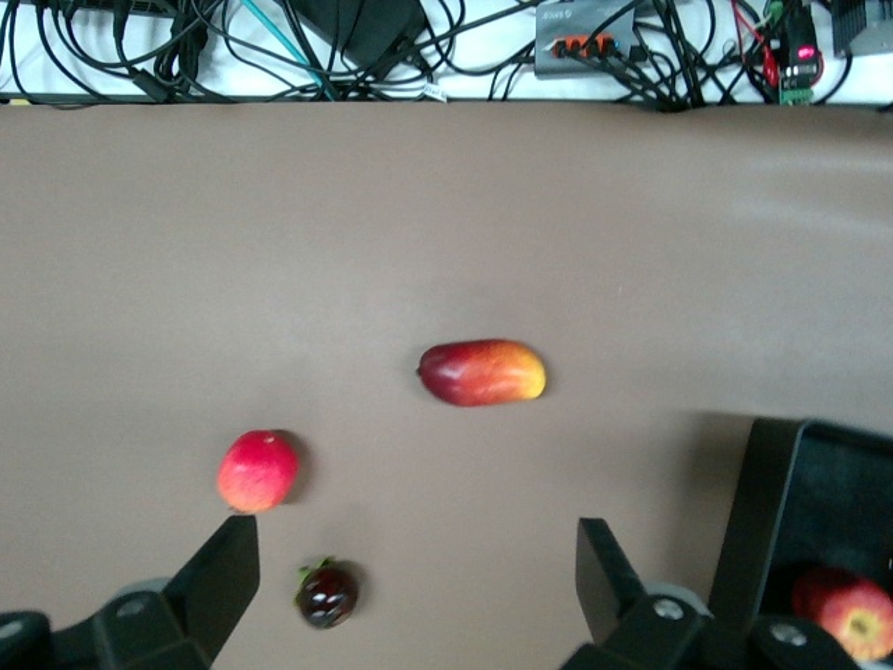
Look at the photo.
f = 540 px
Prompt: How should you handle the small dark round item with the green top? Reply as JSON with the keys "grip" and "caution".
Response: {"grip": "close the fingers gently around its rounded sides", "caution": "avoid squeezing hard or pulling on the green top, and watch for it rolling"}

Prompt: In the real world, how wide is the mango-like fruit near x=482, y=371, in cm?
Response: I'd put it at 6.1cm.

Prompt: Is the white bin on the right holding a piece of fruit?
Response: The bin on the right does hold a fruit, but it is black, not white.

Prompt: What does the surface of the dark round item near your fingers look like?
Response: It is smooth and glossy, with bright reflections on its dark skin.

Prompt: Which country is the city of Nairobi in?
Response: Kenya

